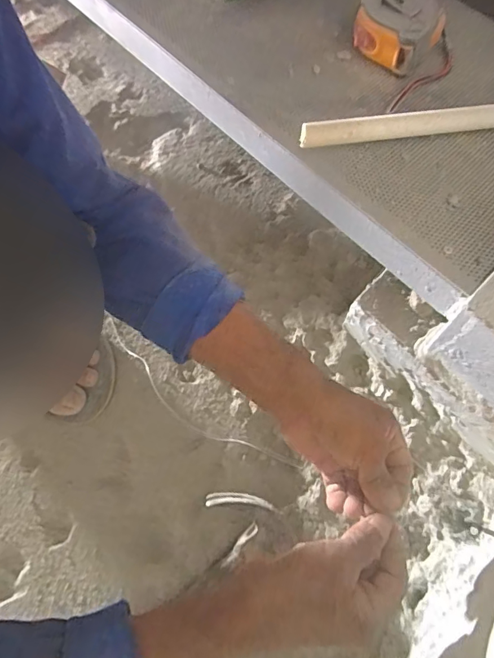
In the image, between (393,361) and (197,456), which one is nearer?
(393,361)

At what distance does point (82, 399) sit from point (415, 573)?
384mm

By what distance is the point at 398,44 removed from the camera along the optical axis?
1.206 feet

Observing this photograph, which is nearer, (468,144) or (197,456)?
(468,144)

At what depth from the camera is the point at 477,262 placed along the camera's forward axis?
0.333 metres

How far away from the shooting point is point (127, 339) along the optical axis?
57.4 centimetres

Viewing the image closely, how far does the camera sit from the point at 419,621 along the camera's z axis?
1.427 ft

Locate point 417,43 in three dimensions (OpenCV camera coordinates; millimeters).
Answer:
(154, -259, 365)

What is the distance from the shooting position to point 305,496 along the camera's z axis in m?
0.505

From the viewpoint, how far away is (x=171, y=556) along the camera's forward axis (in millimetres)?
499

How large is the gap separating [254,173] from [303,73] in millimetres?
237

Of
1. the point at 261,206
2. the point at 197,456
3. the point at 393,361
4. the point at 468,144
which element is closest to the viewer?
the point at 468,144

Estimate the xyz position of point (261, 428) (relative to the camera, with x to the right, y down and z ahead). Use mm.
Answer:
(20, 107, 528)

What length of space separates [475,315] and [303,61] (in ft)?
0.971

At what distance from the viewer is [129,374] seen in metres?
0.565

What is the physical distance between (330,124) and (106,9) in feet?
1.010

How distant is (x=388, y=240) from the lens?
1.178 feet

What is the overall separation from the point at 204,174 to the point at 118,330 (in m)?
0.253

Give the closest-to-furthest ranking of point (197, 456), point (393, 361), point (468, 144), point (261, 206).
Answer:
point (468, 144)
point (393, 361)
point (197, 456)
point (261, 206)

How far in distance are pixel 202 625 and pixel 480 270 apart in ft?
0.999

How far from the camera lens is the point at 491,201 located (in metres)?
0.351

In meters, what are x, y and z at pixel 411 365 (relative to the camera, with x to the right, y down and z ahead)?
(0.167, 0.035, 0.450)

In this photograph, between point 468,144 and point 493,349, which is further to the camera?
point 468,144
